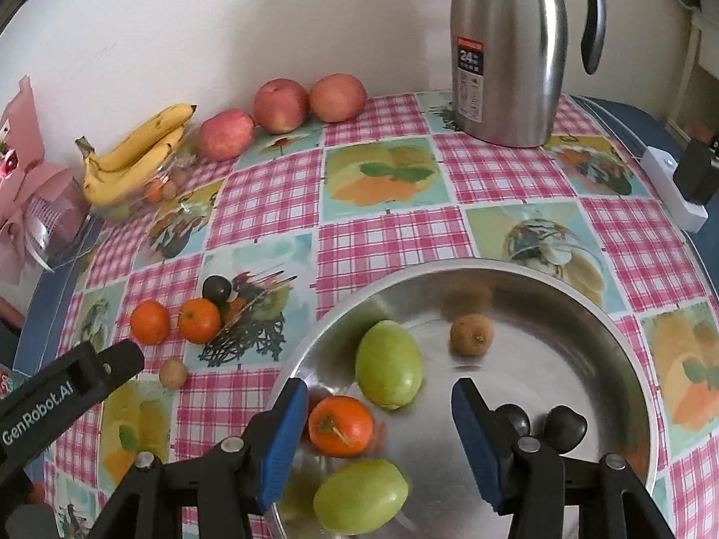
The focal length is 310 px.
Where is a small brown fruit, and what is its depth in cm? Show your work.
Location: (471, 335)
Edge pixels: (471, 313), (471, 358)
Apparent span = 358 - 313 = 45 px
Actual span ≈ 2.7 cm
Distance = focal length × actual span / apparent span = 310 × 2.7 / 45 = 18.6 cm
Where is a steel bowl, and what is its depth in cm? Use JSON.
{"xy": [557, 292], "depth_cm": 17.3}
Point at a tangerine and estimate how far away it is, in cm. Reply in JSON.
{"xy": [341, 426], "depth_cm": 15.6}
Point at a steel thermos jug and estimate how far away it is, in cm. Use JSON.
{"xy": [511, 53], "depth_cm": 19.9}
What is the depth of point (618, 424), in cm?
14.2
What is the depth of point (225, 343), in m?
0.226
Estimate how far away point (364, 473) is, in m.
0.142
